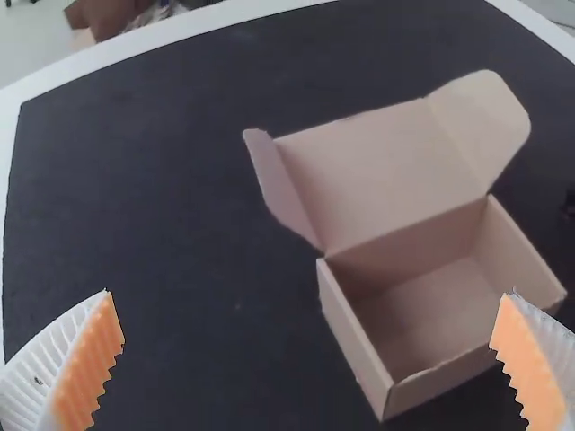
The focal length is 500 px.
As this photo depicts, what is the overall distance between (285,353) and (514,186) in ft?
1.107

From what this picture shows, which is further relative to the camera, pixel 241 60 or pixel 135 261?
pixel 241 60

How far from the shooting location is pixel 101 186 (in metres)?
0.602

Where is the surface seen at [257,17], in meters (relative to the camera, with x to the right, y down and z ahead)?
(-0.103, -0.406, 0.892)

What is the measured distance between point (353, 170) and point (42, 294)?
14.83 inches

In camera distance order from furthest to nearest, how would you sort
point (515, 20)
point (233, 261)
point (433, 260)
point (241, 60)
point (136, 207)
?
1. point (515, 20)
2. point (241, 60)
3. point (136, 207)
4. point (233, 261)
5. point (433, 260)

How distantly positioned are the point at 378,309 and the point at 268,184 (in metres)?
0.178

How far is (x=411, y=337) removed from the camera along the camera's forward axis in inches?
17.27

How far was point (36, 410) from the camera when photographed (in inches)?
3.20

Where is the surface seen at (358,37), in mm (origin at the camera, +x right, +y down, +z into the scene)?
(85, -327, 810)

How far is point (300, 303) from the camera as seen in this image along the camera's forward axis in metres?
0.473

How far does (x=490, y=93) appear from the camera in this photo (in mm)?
408

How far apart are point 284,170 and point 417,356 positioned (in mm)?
202

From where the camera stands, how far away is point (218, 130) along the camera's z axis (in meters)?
0.656

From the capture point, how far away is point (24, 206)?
590mm

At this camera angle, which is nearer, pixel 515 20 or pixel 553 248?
pixel 553 248

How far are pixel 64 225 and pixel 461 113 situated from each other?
0.483 m

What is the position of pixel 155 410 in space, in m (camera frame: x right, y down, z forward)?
(-0.140, 0.170, 0.402)

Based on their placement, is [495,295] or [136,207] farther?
[136,207]

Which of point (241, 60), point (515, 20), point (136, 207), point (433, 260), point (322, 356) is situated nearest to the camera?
point (322, 356)

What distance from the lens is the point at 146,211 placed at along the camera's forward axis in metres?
0.566

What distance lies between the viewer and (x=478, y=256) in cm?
47.8

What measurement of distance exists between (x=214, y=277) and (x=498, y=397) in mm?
305
